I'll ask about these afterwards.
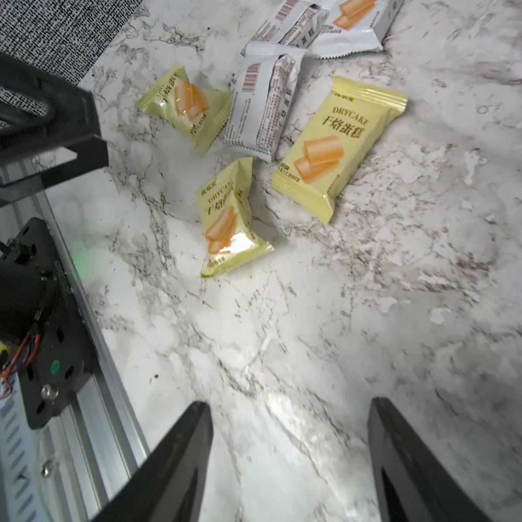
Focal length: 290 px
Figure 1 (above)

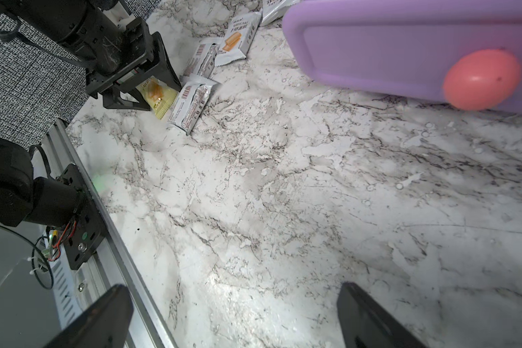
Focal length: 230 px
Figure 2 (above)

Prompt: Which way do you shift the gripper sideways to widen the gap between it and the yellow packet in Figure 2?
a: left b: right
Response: b

